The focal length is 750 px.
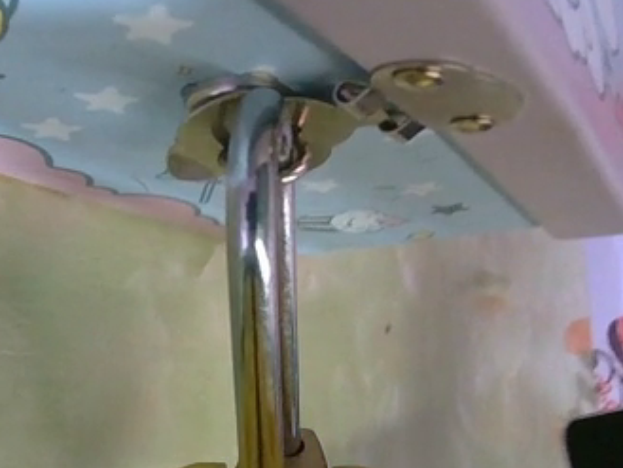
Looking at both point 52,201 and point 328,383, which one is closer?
point 52,201

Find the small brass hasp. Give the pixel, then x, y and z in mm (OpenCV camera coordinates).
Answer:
(419, 97), at (10, -12, 67)

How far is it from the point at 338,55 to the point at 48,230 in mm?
65

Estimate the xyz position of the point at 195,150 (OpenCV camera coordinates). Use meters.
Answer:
(-0.011, -0.008, 0.073)

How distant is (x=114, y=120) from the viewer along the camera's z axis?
7.9 cm

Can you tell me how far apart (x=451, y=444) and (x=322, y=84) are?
210 mm

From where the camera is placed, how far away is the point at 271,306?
0.207 feet

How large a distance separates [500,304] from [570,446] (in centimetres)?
12.2

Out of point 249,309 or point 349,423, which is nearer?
point 249,309

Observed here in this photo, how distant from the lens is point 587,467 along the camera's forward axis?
208 mm

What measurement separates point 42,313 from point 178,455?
40mm

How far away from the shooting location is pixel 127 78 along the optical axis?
0.069 meters

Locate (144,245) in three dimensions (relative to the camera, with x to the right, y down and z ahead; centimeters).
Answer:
(-3.0, 0.2, 13.1)

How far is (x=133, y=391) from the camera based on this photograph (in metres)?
0.124

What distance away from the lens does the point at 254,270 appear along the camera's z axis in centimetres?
6.2

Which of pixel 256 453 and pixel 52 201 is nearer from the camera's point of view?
pixel 256 453

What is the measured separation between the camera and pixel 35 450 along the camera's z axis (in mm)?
105

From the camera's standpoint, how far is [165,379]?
5.19 inches
